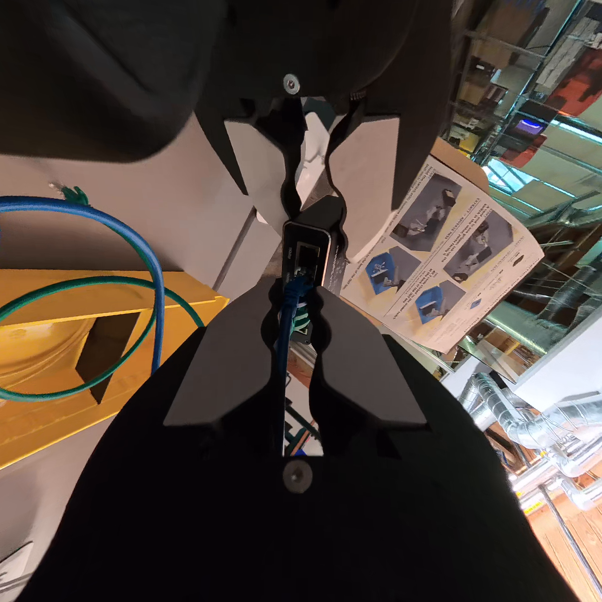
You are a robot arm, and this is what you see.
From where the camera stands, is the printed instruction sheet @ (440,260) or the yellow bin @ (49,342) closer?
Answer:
the yellow bin
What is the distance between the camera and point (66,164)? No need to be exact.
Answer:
25 cm
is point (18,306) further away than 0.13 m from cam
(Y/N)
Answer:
Y
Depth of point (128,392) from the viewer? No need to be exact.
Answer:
42 cm
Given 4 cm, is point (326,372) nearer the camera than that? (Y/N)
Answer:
N
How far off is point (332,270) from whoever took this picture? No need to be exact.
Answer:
15 cm
